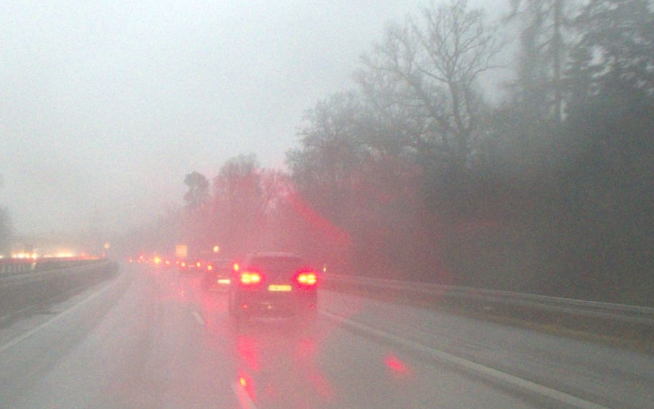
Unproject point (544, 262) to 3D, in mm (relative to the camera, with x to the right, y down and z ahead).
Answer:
(7546, 1955, 39308)

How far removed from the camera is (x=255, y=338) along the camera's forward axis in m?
23.3

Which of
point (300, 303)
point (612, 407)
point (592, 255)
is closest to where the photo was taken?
point (612, 407)

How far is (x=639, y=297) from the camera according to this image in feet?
105

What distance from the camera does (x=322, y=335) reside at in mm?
23527

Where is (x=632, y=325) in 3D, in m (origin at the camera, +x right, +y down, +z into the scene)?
(8.46, 3.22, 31.56)

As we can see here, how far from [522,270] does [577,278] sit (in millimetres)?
4949

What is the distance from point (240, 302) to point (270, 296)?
660 millimetres

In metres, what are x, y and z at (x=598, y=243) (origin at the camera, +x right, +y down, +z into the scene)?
(9.56, 1.34, 40.15)

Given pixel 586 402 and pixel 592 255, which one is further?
pixel 592 255

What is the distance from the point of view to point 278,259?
925 inches

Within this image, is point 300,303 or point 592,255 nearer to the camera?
point 300,303

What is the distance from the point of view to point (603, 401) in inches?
500

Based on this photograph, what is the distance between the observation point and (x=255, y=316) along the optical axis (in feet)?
76.8

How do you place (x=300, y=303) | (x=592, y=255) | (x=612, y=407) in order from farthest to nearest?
(x=592, y=255) > (x=300, y=303) > (x=612, y=407)

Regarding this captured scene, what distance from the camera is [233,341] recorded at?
2326 centimetres

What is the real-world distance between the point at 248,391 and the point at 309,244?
36.0 ft

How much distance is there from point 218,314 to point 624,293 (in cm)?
1373

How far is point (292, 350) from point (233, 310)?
58.1 inches

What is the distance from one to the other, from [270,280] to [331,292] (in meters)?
1.31

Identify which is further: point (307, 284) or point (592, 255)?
point (592, 255)

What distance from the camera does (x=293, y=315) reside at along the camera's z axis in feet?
76.9

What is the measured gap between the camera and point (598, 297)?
108 ft
